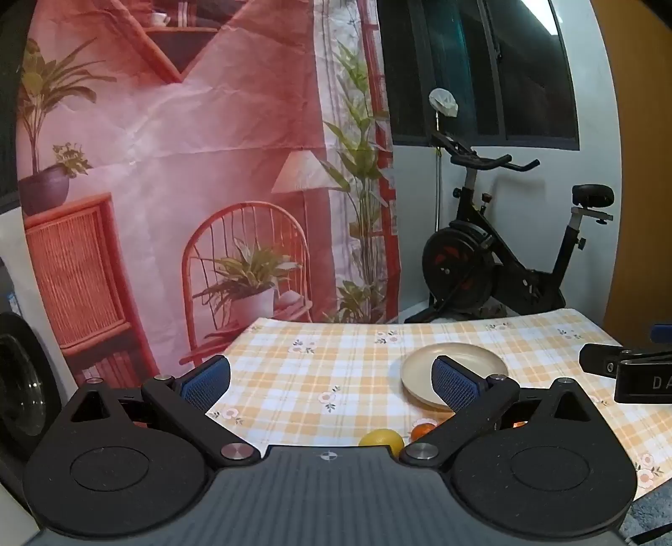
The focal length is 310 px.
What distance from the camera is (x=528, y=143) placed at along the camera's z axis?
4.472 feet

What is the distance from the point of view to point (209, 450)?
0.195ft

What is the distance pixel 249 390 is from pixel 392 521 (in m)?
0.552

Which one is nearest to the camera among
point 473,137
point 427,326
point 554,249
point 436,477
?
point 436,477

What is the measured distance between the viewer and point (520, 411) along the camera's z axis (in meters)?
0.080

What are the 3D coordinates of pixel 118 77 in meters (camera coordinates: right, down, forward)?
(-0.462, -0.452, 0.455)

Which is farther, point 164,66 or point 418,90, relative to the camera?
point 418,90

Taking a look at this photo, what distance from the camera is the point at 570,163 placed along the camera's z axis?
111.6 cm

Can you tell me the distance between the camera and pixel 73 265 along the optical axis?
1.587 ft

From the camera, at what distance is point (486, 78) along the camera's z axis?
1454 millimetres

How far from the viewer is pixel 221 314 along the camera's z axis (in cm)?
79.4

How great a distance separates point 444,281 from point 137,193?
5.049 feet

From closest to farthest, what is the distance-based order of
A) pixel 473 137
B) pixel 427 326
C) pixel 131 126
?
pixel 131 126, pixel 427 326, pixel 473 137

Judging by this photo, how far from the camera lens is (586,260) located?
1179 millimetres

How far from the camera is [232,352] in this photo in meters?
0.679

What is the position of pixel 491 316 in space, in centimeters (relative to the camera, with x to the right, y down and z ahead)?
(91.2, 18.0, 160.2)

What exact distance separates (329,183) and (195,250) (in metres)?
0.491

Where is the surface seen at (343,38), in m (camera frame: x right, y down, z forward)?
(0.052, -0.893, 0.882)

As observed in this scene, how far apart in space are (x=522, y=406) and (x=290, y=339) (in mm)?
666

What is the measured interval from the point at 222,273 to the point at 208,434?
74.9 centimetres

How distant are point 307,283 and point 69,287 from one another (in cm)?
69.6

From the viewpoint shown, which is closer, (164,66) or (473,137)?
(164,66)

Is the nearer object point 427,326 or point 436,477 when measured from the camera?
point 436,477
